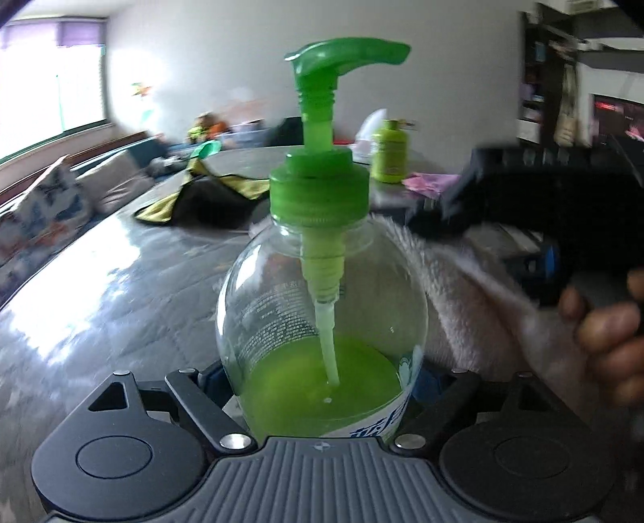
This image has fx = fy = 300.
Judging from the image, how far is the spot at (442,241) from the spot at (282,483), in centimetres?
About 13.0 cm.
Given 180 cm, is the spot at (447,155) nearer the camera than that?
no
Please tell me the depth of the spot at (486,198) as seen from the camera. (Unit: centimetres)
It's 10.0 cm away.
